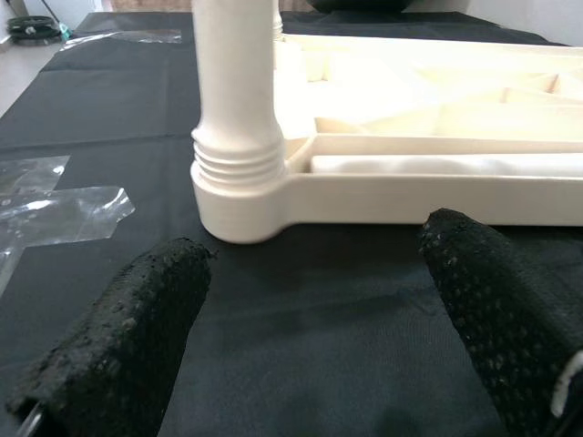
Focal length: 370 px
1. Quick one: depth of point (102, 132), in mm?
331 mm
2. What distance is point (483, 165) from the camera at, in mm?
212 mm
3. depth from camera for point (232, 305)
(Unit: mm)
184 mm
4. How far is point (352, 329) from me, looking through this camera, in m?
0.177 m
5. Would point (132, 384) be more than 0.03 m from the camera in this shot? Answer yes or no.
Yes
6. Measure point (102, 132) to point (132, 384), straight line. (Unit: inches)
12.6 in
